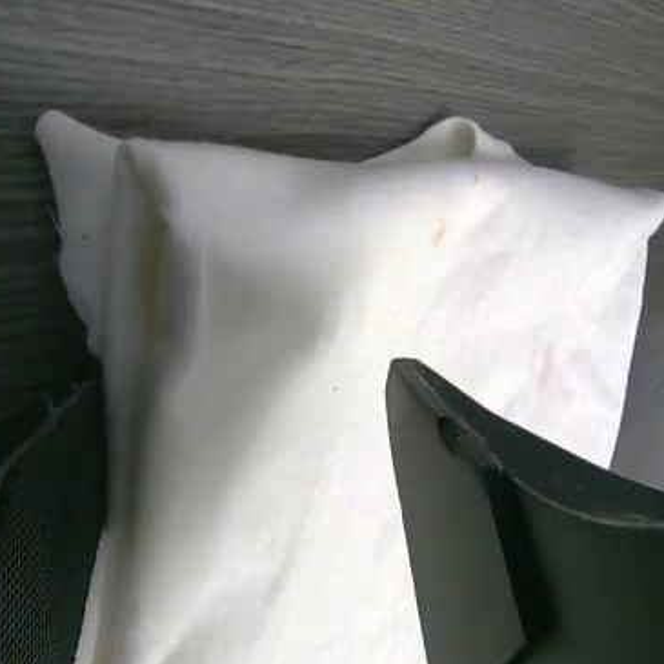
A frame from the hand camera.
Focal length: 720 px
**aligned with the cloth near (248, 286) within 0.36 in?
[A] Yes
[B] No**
B

